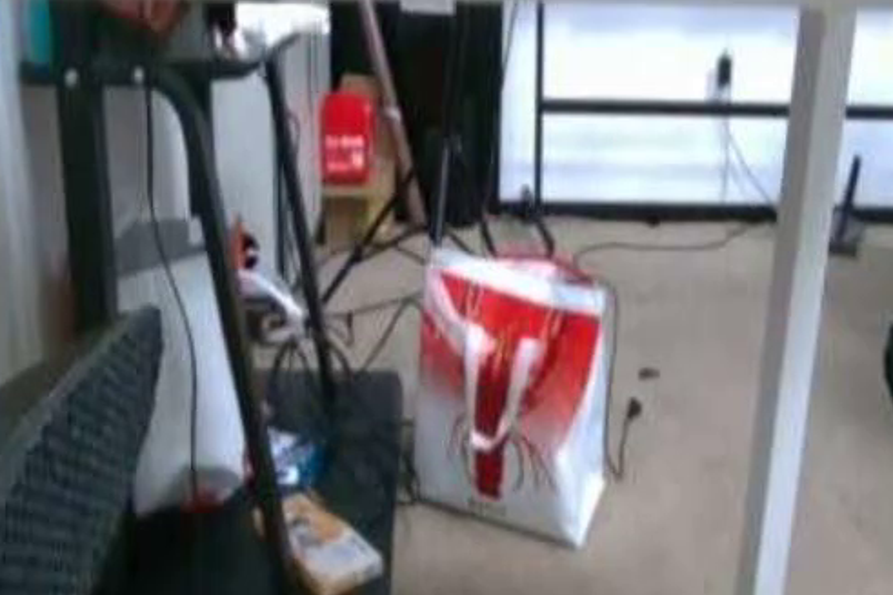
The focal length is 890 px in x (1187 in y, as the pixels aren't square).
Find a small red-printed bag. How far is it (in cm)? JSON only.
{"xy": [515, 392], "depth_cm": 135.1}
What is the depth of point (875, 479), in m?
1.596
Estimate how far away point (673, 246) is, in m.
2.847
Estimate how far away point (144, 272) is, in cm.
111.9
